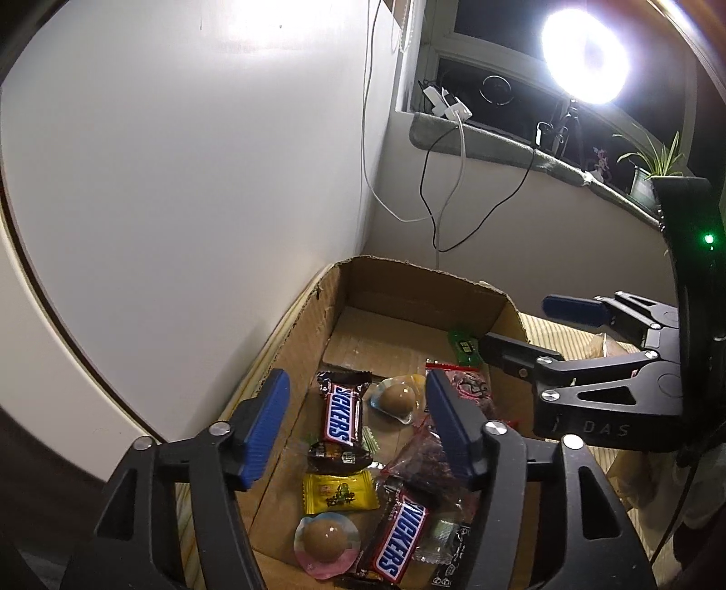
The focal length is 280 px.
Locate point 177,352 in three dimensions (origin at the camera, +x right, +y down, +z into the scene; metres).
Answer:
(-0.102, 0.029, 0.134)

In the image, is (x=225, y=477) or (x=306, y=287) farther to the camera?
(x=306, y=287)

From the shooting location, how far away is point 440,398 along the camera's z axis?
95 mm

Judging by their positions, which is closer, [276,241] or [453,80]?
[276,241]

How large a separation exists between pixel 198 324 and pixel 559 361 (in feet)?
0.640

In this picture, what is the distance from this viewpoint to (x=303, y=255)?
0.296m

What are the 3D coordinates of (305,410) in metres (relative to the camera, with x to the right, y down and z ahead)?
(-0.039, 0.081, 0.197)

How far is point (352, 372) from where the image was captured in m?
0.229

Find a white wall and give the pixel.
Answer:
(182, 182)

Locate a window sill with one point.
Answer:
[499,141]

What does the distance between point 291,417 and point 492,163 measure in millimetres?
586

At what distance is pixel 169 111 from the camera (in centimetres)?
7.8

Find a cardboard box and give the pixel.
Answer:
(409,295)

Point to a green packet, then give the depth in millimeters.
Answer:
(463, 347), 251 millimeters

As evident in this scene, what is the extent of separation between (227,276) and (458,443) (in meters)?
0.163

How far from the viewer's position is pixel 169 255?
0.370 feet

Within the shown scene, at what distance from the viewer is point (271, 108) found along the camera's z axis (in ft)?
0.490

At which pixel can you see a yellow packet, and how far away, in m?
(340, 493), 0.141 m

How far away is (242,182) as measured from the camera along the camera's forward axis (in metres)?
0.154

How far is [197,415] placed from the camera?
160 mm

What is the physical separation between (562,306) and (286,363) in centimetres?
20.0

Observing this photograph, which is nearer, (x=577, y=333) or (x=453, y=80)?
(x=577, y=333)

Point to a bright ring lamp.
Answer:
(586, 55)
